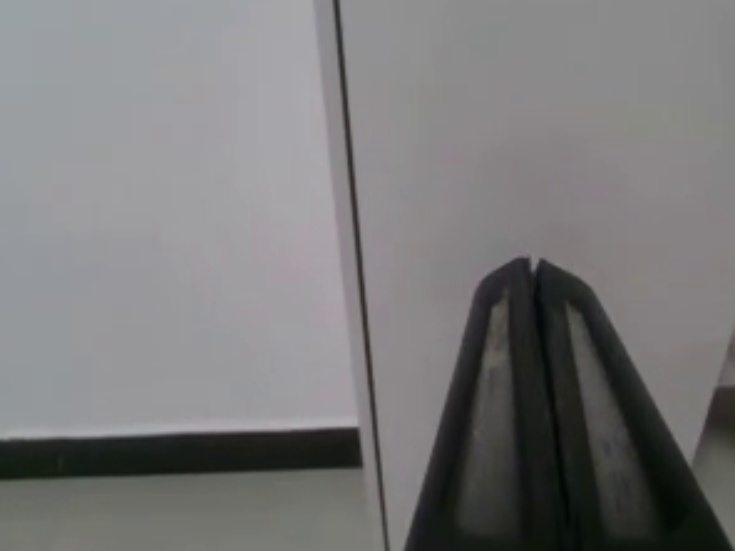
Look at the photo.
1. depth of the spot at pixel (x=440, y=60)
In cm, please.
Around 40.2 centimetres.
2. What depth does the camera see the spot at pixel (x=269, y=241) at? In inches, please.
Around 32.6 inches.
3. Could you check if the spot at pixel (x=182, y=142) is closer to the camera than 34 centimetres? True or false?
False.
